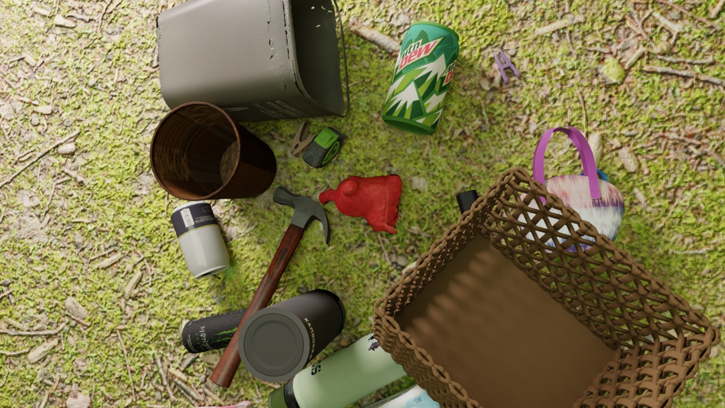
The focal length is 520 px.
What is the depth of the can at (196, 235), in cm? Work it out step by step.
Opposite edges: (188, 202), (213, 275)
Actual size across the line of sight ≈ 12.3 cm
Size in pixels = √((213 − 188)² + (275 − 202)²) = 77 px
Distance from the camera = focal length × actual size ÷ size in pixels = 520 × 12.3 ÷ 77 = 83.1 cm
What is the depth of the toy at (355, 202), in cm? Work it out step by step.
Opposite edges: (318, 199), (400, 199)
Actual size across the line of sight ≈ 12.0 cm
Size in pixels = 400 − 318 = 82 px
Distance from the camera = focal length × actual size ÷ size in pixels = 520 × 12.0 ÷ 82 = 76.1 cm
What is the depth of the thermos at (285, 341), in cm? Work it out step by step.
Opposite edges: (248, 370), (331, 292)
Actual size across the line of sight ≈ 15.2 cm
Size in pixels = √((331 − 248)² + (370 − 292)²) = 114 px
Distance from the camera = focal length × actual size ÷ size in pixels = 520 × 15.2 ÷ 114 = 69.3 cm
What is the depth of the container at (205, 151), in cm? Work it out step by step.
Opposite edges: (149, 157), (275, 157)
Actual size across the line of sight ≈ 18.5 cm
Size in pixels = 275 − 149 = 126 px
Distance from the camera = focal length × actual size ÷ size in pixels = 520 × 18.5 ÷ 126 = 76.3 cm
